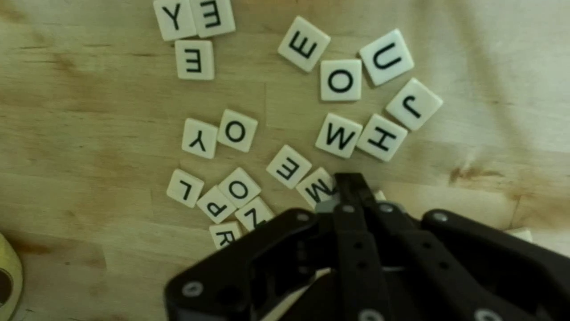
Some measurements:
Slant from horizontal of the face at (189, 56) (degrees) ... 1
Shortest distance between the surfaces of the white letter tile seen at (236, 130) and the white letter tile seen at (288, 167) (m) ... 0.014
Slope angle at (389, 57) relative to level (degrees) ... 0
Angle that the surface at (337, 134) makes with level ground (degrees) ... 1
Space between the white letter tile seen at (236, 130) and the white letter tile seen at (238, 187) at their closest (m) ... 0.011
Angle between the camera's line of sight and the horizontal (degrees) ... 66
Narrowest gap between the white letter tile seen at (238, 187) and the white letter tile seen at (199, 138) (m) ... 0.013
